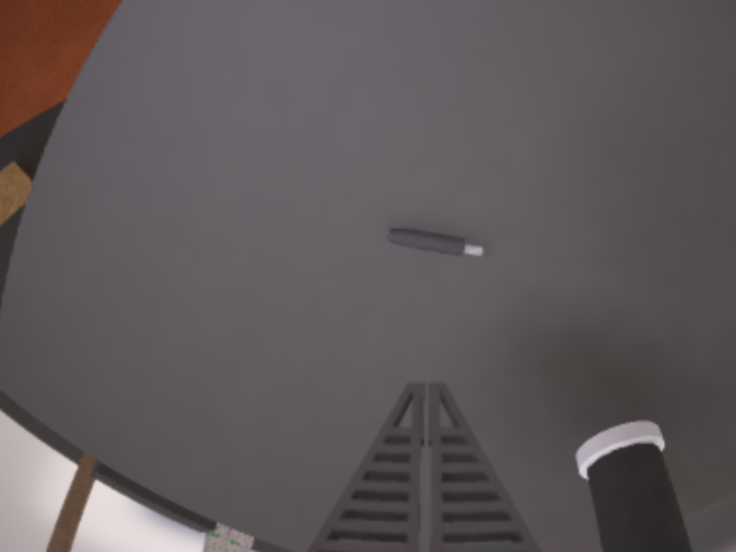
(1) Is the plug still farther away than 0.2 m along the line the tool tip is pointing?
Solution: no
(2) Is pixel (113, 70) still farther away than 0.25 m along the line the tool tip is pointing?
Solution: no
(3) Is pixel (322, 485) still farther away than 0.053 m along the line the tool tip is pointing?
Solution: yes
(4) Is pixel (512, 144) still farther away than 0.2 m along the line the tool tip is pointing?
Solution: no
(5) How far must the arm move sideways so the gripper is aligned with pixel (512, 144) in m?
Solution: It's 0.039 m right.
(6) In this picture, pixel (113, 70) is left of the gripper or right?
Solution: Left for pixel (113, 70).
